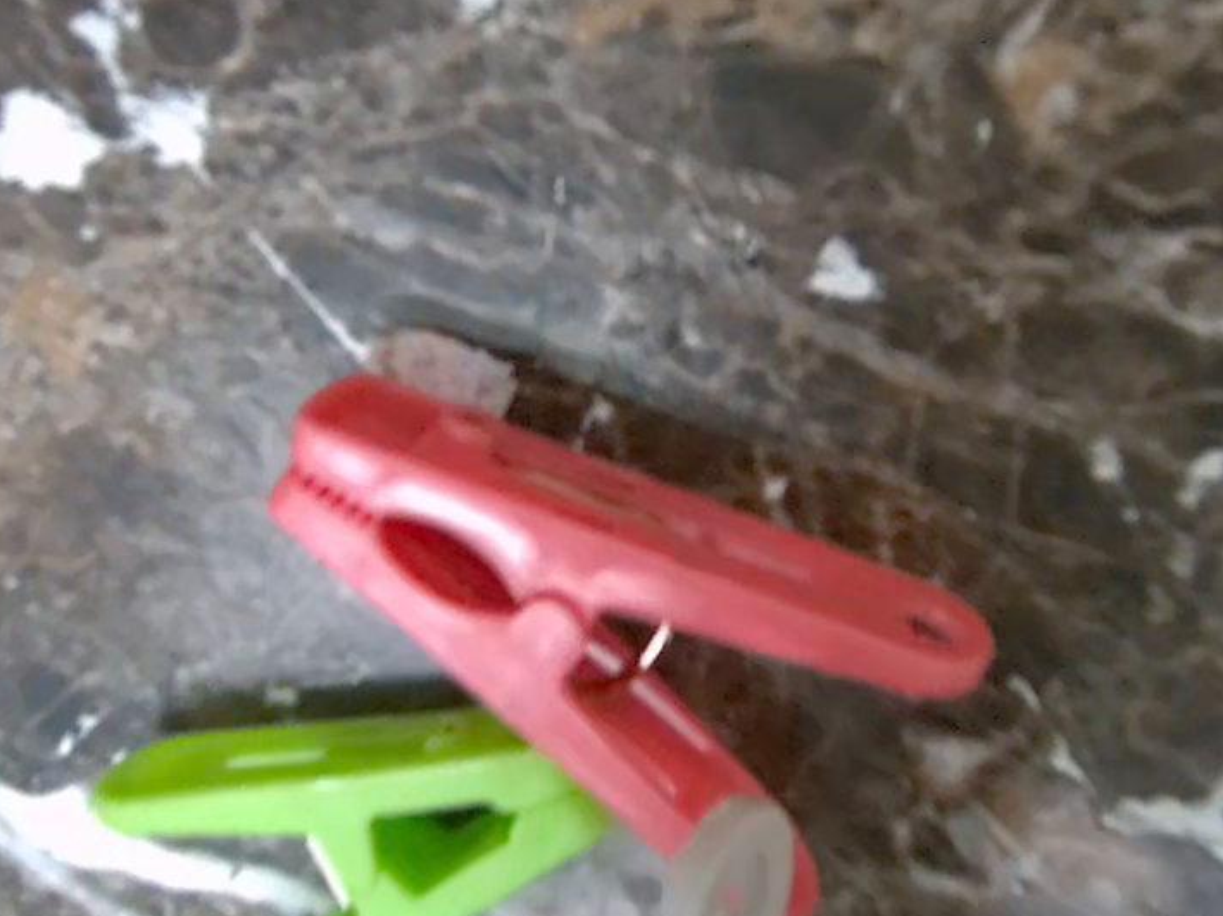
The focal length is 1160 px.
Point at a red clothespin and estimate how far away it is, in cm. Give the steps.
Position in the image: (501, 539)
Opposite edges: (558, 765), (664, 486)
Size in pixels = sqrt((664 - 558)**2 + (765 - 486)**2) = 298 px
Real size ~ 2.3 cm
Depth = focal length * real size / size in pixels = 1160 * 2.3 / 298 = 9.0 cm
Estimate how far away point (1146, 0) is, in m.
0.08
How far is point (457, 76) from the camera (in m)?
0.09
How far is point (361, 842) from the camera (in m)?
0.10
